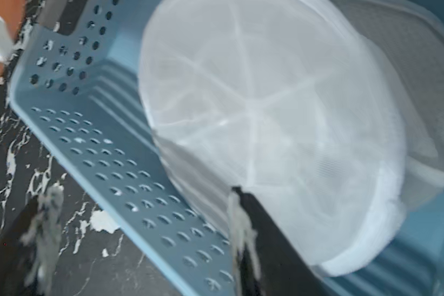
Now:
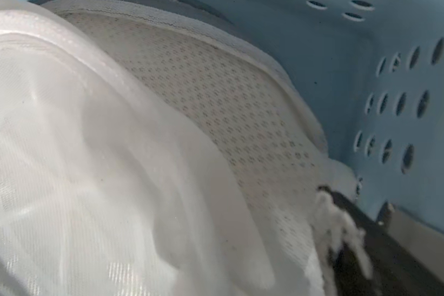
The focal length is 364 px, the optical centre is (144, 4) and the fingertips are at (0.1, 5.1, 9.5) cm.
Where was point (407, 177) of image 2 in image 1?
out of view
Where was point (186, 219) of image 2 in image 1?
[370, 102]
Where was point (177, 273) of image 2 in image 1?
[358, 145]
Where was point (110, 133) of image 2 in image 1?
[304, 46]
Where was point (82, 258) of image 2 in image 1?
[267, 154]
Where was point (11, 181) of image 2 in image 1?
[208, 103]
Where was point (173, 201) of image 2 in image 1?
[359, 89]
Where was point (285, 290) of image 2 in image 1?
out of view
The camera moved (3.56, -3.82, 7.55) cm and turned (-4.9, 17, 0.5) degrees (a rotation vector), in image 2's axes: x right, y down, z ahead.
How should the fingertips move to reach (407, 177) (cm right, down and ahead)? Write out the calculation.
Match in image 1: out of view, so can't triangulate
Estimated depth ≈ 9.8 cm
Right of the camera ≈ 7.1 cm
Down from the camera ≈ 4.3 cm
From the fingertips = (right, down, depth) − fingertips = (7.1, 4.3, 9.8) − (0.1, 5.1, 9.5) = (7.0, -0.8, 0.3) cm
Between the fingers? no
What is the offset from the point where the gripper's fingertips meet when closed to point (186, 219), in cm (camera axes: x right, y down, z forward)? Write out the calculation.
Match in image 1: (370, 102)
Lens distortion: small
Without the rotation = (370, 102) rotated by (4.9, -17, -0.5) degrees = (238, 58)
Disparity in y = 58 − 219 = -161 px
Pixels from centre = 58 − 4 = 54 px
Depth = (focal length × move down − pixels from centre × move ahead) / disparity = (364 × (-3.82) − 54 × 7.55) / (-161) = (-1390.48 − 407.7) / (-161) = -1798.18 / (-161) = 11.2 cm
Right of the camera ≈ 1.3 cm
Down from the camera ≈ 6.2 cm
From the fingertips = (right, down, depth) − fingertips = (1.3, 6.2, 11.2) − (0.1, 5.1, 9.5) = (1.2, 1.1, 1.7) cm
Between the fingers? maybe
